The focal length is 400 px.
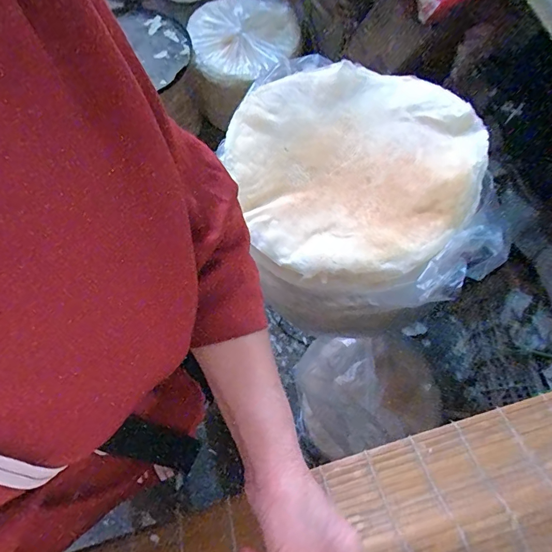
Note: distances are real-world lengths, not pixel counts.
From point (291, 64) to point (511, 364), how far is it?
0.874 m

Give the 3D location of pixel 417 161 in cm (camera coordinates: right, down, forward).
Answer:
(20.3, -16.4, 57.1)

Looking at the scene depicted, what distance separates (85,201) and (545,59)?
577 millimetres

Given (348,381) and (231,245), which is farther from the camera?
(348,381)

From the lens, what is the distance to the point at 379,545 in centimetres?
35.6

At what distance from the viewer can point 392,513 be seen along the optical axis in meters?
0.373

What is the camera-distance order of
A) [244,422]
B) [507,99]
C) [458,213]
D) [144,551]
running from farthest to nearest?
[507,99] → [458,213] → [144,551] → [244,422]

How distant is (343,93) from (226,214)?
462mm

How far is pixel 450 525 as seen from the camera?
0.358m

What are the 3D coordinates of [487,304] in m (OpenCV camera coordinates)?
(0.558, 0.075, 1.051)

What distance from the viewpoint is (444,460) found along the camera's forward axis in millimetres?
399

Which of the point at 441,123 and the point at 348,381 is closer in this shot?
the point at 441,123

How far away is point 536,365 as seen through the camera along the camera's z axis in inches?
37.09

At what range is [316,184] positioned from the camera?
0.591 m

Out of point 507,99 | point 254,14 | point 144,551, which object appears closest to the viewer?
point 144,551

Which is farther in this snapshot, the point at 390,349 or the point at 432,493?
the point at 390,349

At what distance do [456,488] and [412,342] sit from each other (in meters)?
0.862

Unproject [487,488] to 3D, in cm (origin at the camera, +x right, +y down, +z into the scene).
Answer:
(19.9, 20.1, 37.5)

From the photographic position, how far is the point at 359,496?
38.8cm

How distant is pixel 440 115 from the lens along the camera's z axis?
56.9cm

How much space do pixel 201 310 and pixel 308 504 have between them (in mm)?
151

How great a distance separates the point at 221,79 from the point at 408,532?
1292 mm

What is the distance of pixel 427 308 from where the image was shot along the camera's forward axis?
118.6cm
